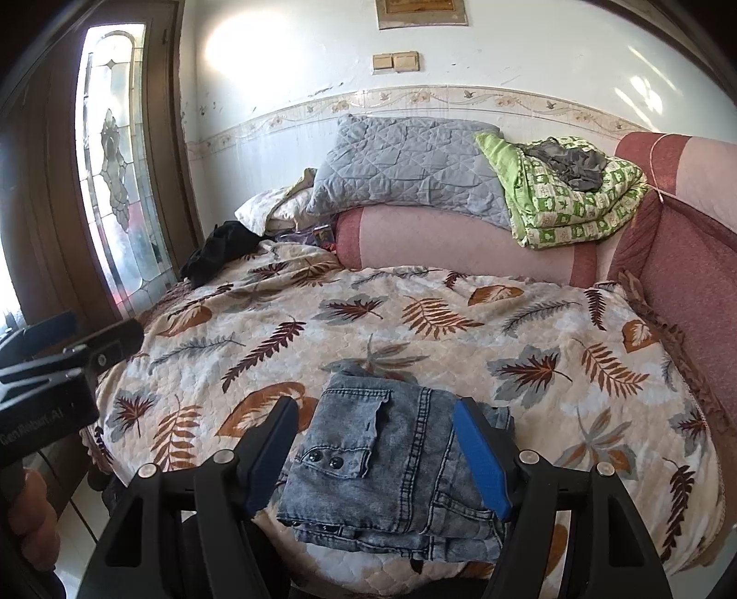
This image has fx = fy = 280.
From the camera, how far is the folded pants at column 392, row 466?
25.1 centimetres

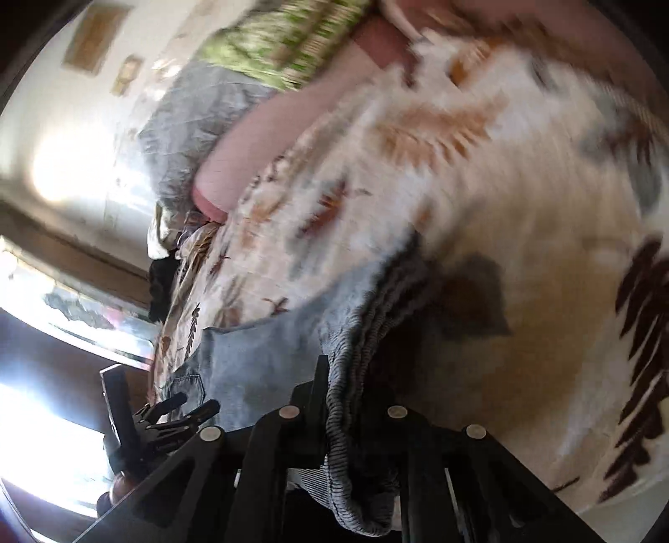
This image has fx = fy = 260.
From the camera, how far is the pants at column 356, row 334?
11.1 centimetres

